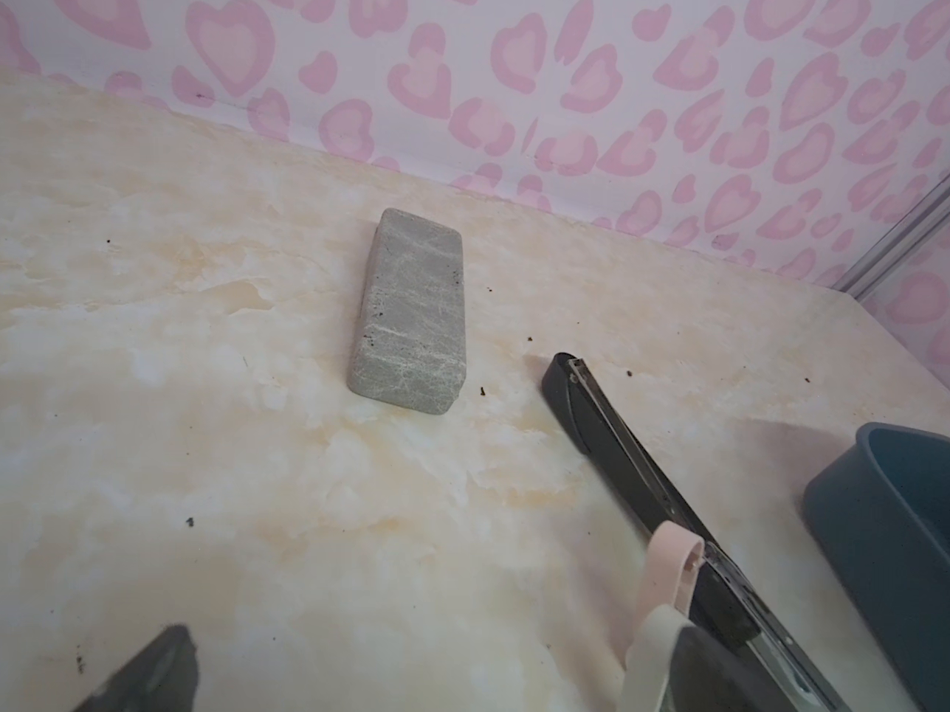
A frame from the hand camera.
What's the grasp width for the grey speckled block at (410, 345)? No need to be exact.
Approx. 3 in.
